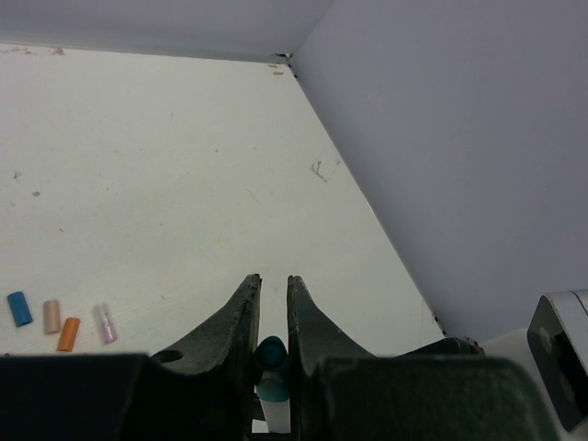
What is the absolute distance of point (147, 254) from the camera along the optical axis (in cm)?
42.3

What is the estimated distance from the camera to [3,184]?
1.202ft

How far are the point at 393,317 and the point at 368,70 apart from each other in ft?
1.59

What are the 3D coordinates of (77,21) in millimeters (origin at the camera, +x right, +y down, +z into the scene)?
(-307, -279, 489)

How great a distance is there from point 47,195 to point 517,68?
2.207 ft

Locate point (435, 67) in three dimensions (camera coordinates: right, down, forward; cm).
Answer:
(24.2, -27.8, 63.5)

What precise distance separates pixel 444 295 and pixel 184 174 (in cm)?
55.2

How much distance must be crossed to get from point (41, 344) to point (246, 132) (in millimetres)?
417

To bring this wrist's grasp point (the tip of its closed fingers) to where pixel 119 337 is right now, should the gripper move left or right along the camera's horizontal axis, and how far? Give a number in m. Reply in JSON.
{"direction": "left", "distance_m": 0.179}

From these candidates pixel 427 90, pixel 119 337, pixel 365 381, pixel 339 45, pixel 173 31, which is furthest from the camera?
pixel 339 45

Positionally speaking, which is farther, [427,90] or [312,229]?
[427,90]

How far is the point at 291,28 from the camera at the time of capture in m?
0.74

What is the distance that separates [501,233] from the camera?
62.7cm

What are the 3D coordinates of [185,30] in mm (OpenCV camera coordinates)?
(-195, -327, 604)

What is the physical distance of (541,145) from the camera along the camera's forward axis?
55.7 centimetres

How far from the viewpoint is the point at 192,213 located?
483mm

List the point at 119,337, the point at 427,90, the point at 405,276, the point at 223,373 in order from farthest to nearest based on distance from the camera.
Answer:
the point at 405,276
the point at 427,90
the point at 119,337
the point at 223,373

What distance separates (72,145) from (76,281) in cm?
17.0

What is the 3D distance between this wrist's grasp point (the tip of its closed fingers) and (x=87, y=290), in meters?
0.31

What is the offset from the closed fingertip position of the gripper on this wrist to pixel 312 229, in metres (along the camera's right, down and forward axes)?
(0.030, -0.014, 0.458)

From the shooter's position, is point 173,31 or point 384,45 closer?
point 173,31

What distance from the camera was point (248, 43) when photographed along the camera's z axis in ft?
2.35

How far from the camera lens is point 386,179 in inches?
29.59

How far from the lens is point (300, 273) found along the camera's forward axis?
21.63 inches

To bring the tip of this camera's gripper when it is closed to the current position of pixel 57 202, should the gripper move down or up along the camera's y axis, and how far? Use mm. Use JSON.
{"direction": "up", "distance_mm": 47}

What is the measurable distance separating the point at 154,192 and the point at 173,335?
184 mm
